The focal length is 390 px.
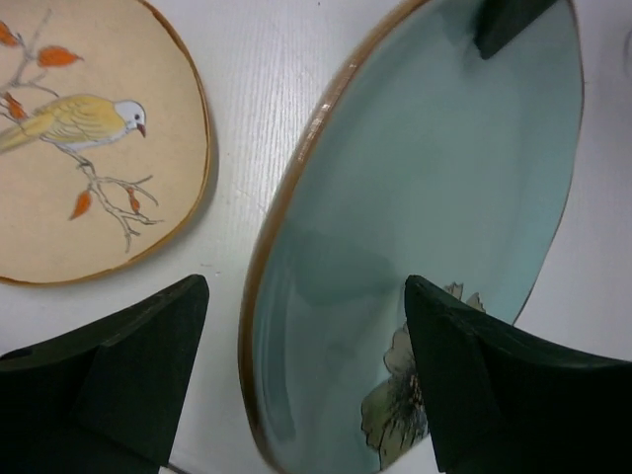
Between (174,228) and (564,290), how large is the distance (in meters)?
0.290

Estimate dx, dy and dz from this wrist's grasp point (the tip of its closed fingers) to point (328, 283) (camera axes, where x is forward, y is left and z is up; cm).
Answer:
(-3.2, -0.9, 0.4)

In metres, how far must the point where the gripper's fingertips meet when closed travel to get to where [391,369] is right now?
0.053

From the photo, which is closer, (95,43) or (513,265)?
(513,265)

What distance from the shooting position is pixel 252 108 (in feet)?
0.897

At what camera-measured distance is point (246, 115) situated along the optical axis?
0.896 feet

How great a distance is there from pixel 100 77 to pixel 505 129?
0.833 ft

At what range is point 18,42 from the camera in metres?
0.255

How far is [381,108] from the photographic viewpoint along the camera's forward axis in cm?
10.3

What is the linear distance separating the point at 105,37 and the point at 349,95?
0.251 metres

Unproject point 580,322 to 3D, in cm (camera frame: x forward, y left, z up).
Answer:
(29.7, -20.3, -6.3)

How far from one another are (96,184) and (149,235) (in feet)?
0.170

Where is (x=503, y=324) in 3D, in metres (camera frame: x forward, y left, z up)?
(0.095, -0.046, -0.020)

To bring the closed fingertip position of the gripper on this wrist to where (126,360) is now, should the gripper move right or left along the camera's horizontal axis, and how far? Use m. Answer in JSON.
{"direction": "left", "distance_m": 0.040}

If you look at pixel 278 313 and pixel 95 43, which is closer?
pixel 278 313

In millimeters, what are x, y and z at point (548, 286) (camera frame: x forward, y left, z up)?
(294, -177, -34)

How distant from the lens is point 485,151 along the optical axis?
5.92 inches

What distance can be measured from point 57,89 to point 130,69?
0.051 meters

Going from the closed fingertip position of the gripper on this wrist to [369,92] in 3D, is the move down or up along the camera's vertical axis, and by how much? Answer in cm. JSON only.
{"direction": "up", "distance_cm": 5.3}

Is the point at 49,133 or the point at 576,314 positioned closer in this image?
the point at 49,133

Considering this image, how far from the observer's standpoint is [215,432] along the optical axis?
273mm

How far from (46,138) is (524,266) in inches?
12.05

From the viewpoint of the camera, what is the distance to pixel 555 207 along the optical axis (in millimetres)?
193

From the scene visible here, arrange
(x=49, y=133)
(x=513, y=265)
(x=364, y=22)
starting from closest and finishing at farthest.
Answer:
1. (x=513, y=265)
2. (x=49, y=133)
3. (x=364, y=22)

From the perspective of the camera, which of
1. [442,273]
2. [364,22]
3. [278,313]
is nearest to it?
[278,313]

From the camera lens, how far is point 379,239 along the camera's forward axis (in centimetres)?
12.9

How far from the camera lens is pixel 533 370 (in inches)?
2.40
